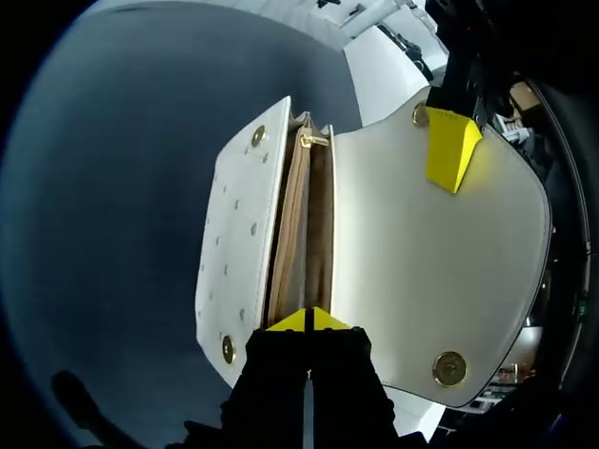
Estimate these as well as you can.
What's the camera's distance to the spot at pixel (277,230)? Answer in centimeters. 10.5 cm.
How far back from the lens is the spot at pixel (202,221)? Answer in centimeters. 20.0 cm.
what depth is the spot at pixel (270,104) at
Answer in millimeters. 270 mm.
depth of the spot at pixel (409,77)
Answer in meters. 0.303 m.
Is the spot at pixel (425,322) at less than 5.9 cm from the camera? Nope.
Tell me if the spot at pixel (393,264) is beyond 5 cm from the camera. Yep.
